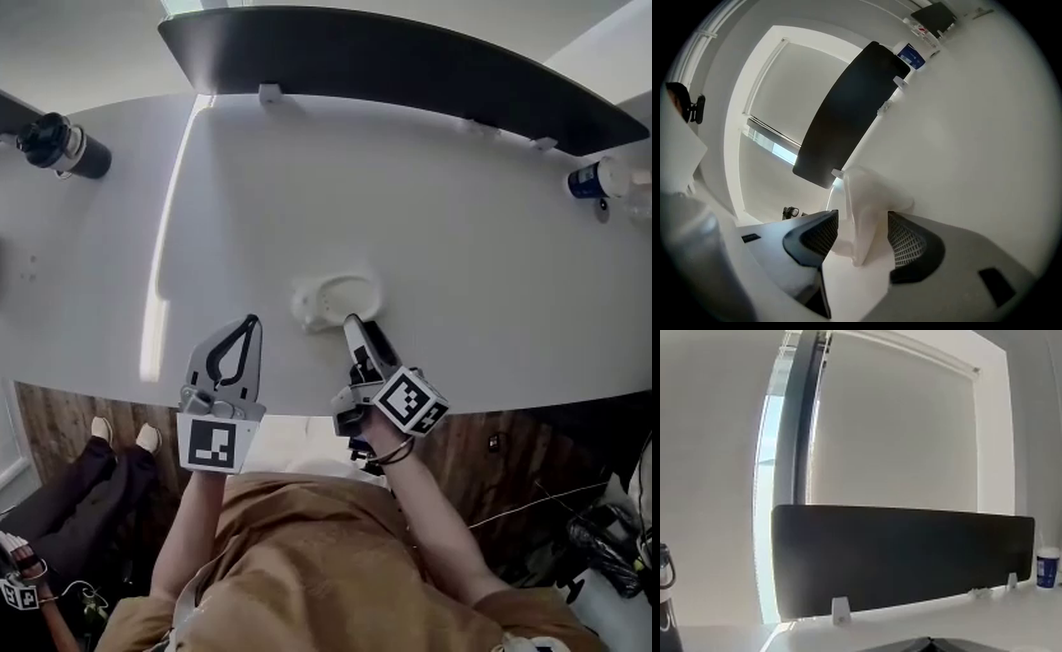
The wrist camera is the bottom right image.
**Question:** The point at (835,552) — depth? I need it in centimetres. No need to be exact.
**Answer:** 43 cm

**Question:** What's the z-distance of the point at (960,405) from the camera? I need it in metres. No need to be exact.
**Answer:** 0.88 m

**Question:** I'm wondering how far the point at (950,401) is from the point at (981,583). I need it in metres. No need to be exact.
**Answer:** 0.78 m

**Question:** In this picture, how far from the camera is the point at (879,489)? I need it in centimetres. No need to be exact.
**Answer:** 74 cm

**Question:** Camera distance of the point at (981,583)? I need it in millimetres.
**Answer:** 490 mm

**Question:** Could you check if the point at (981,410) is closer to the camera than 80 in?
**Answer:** yes

